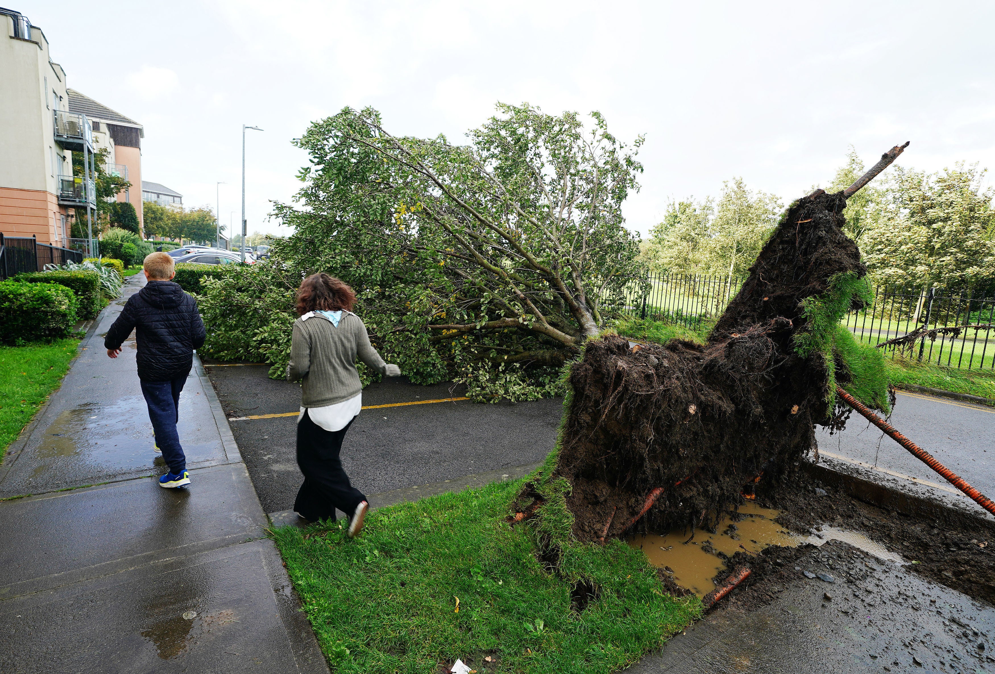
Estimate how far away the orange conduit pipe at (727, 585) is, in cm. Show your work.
Endpoints: (703, 605), (747, 568)
True size ≈ 35.2 cm
Size in the image = √((747 - 703)² + (605 - 568)²) = 57 px
Focal length ≈ 510 px
Distance = focal length × true size / size in the image = 510 × 35.2 / 57 = 314.9 cm
